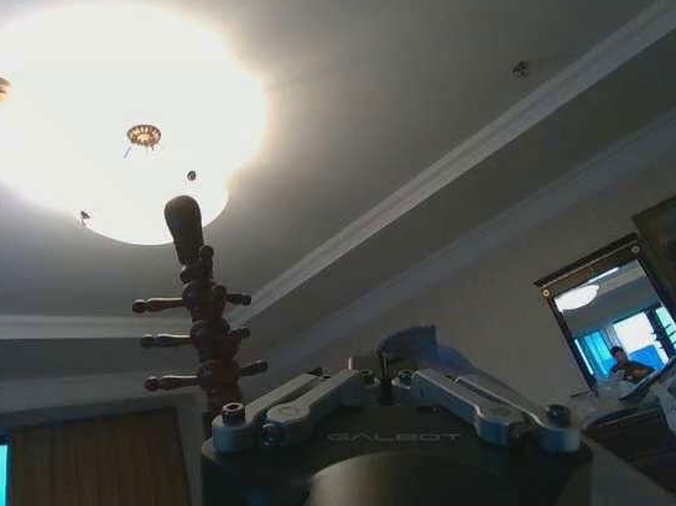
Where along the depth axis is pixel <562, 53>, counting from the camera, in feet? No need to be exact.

Pixel <562, 53> sits about 8 feet away.

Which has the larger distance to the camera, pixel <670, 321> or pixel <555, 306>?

Pixel <555, 306> lies farther out.

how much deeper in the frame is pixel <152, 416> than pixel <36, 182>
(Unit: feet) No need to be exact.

Around 10 feet, I think.

